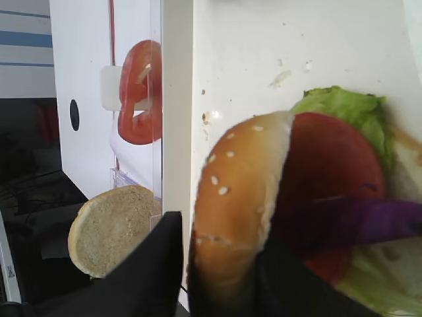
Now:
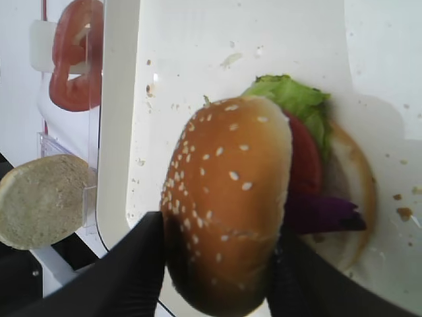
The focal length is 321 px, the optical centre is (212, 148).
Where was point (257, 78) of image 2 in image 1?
[305, 92]
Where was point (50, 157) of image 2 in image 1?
[120, 188]
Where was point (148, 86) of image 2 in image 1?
[204, 114]
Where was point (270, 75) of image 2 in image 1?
[319, 88]
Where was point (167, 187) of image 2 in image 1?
moved
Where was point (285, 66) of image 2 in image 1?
[335, 76]
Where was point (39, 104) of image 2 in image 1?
[111, 142]
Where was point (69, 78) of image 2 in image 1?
[134, 115]
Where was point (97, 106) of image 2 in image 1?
[160, 138]
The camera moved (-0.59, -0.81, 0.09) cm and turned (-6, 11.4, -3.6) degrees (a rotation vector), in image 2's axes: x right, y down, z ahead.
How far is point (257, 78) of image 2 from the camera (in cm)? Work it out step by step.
In image 1: (305, 92)
Lens distortion: small
Corrected for the turn = (305, 92) rotated by (6, -11.4, 3.6) degrees = (244, 63)
Parallax in y = 63 - 78 = -15 px
Pixels from centre = 63 - 148 = -85 px
Depth = (focal length * move down - pixels from centre * move ahead) / parallax = (321 * (-0.81) - (-85) * 0.09) / (-15) = (-260.01 - (-7.65)) / (-15) = -252.36 / (-15) = 16.8 cm
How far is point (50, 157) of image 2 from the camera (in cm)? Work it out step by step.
In image 1: (120, 188)
Lens distortion: small
Corrected for the turn = (120, 188) rotated by (6, -11.4, 3.6) degrees = (45, 148)
Parallax in y = 148 - 157 = -9 px, too small to triangulate
Depth by eye ≈ 27.9 cm
